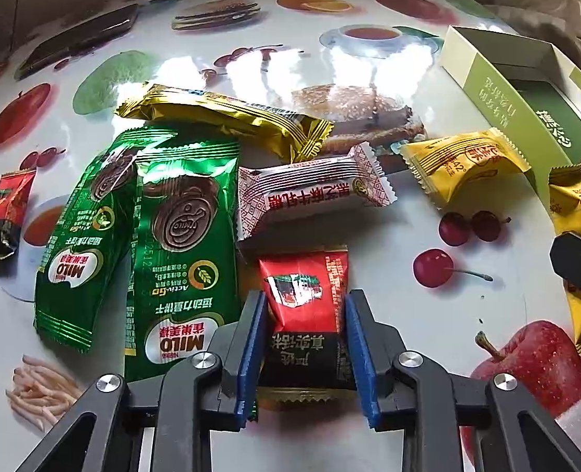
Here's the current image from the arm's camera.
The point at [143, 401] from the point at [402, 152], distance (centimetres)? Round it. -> Roughly 15 cm
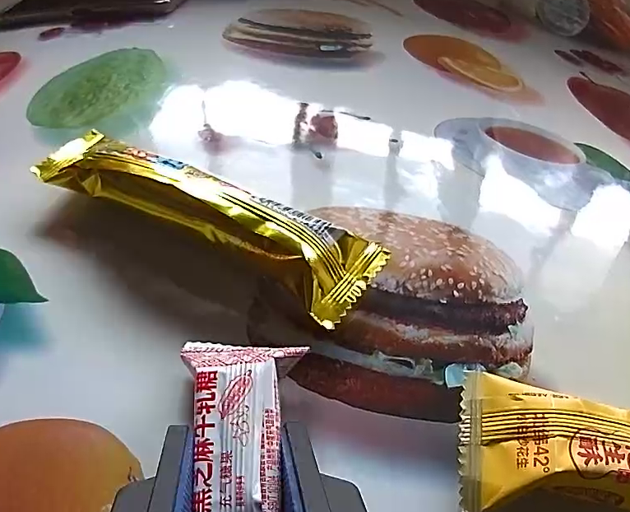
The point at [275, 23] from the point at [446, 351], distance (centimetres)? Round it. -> Roughly 25 cm
